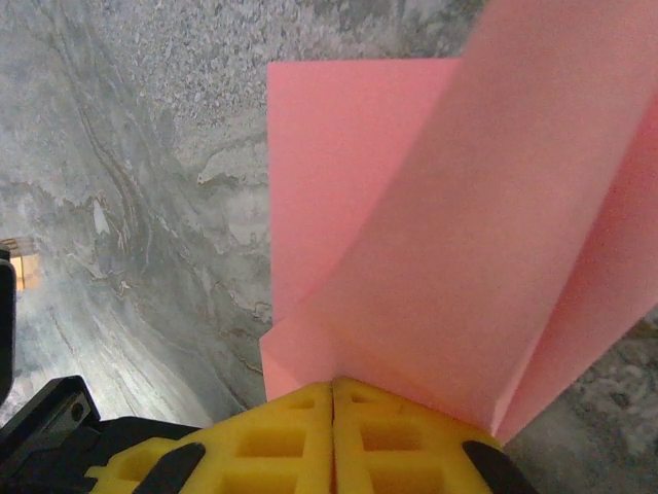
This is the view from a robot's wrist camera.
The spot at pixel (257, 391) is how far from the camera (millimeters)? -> 124 millimeters.
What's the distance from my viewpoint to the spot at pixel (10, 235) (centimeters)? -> 44.5 centimeters.
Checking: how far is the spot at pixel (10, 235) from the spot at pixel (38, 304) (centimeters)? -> 10.1 centimeters.
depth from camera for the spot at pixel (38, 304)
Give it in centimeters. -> 40.7 centimeters.
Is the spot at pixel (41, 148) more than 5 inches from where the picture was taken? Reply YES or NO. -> YES.
